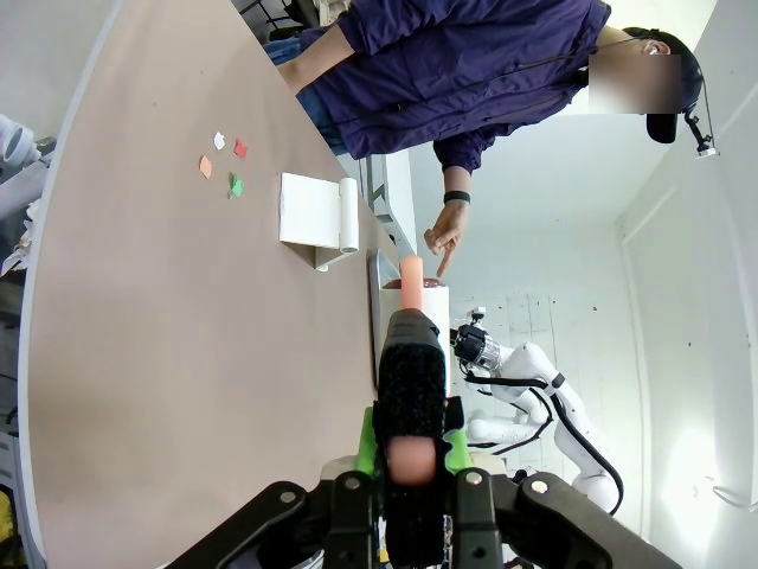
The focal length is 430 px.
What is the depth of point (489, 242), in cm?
423.0
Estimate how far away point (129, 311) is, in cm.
28.2
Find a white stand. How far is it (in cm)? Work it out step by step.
Location: (316, 208)
Opposite edges: (280, 222), (358, 222)
Size in pixels = 358 - 280 = 78 px
Physical size ≈ 10.9 cm
Distance = focal length · physical size / size in pixels = 430 · 10.9 / 78 = 60.1 cm
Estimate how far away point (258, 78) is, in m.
0.515
